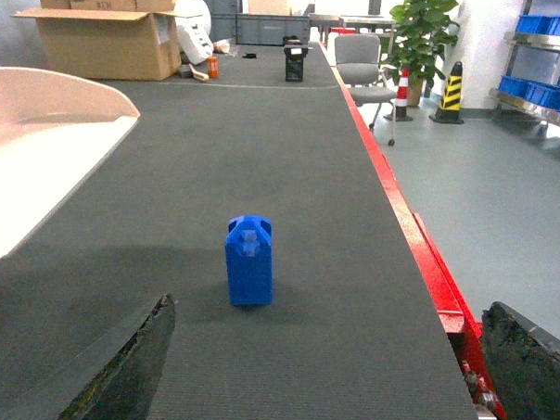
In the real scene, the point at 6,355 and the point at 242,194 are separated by 39.3 centimetres, point to point.
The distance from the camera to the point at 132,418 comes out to 8.0 centimetres.
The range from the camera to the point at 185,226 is 55.3 centimetres.
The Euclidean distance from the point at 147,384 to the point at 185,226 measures 48.1 centimetres.
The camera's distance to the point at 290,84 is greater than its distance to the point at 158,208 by 92.8 centimetres.
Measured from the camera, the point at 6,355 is 34.9 centimetres away.
